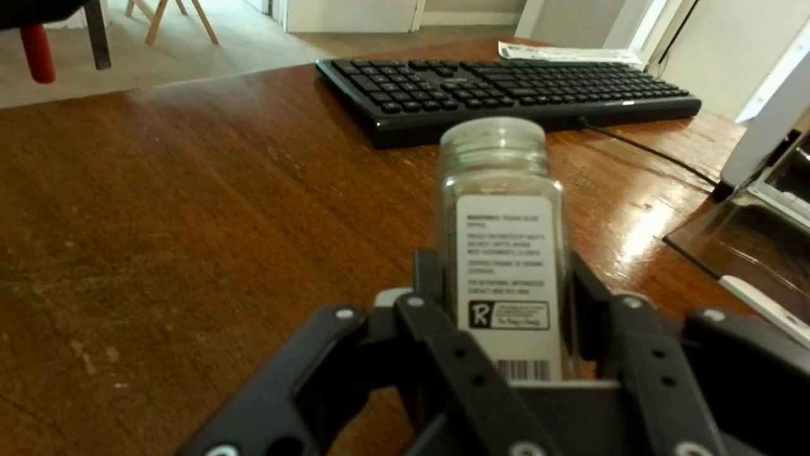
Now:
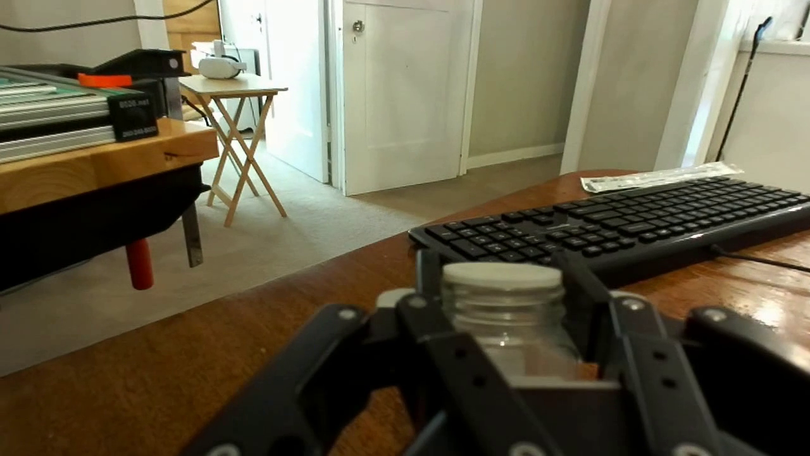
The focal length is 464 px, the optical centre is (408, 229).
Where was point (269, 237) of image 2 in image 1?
[196, 63]
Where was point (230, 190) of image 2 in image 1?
[153, 2]
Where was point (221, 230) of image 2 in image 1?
[141, 46]
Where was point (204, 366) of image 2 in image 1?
[99, 143]
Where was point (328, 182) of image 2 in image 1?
[267, 13]
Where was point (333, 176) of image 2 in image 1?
[274, 6]
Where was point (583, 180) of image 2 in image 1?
[501, 44]
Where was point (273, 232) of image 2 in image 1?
[202, 59]
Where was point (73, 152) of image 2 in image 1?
out of view
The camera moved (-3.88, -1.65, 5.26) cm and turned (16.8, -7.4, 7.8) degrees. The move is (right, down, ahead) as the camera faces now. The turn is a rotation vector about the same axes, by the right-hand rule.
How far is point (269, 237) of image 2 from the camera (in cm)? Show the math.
In image 1: (196, 63)
Lens distortion: small
Without the rotation = (196, 63) rotated by (-16.8, 7.4, -7.8) degrees = (264, 233)
Disparity in x = 264 - 269 = -5 px, too small to triangulate
Estimated depth ≈ 226.7 cm
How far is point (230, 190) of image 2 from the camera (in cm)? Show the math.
In image 1: (153, 2)
Lens distortion: small
Without the rotation = (153, 2) rotated by (-16.8, 7.4, -7.8) degrees = (227, 188)
Disparity in x = 227 - 230 = -3 px, too small to triangulate
Estimated depth ≈ 277.2 cm
